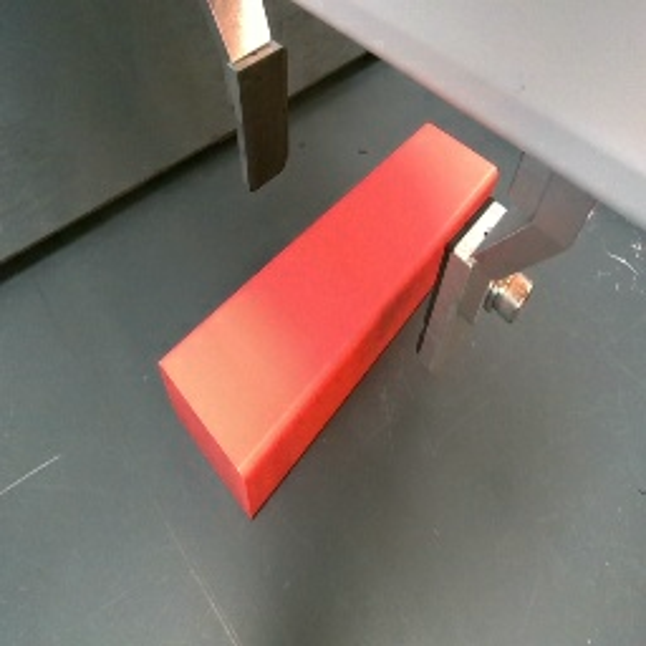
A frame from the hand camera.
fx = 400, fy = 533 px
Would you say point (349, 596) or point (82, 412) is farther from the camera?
point (82, 412)
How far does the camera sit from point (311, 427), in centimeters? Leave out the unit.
13
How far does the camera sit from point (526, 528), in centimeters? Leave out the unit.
13
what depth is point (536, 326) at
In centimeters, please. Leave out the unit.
17
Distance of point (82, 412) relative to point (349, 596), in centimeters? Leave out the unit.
10
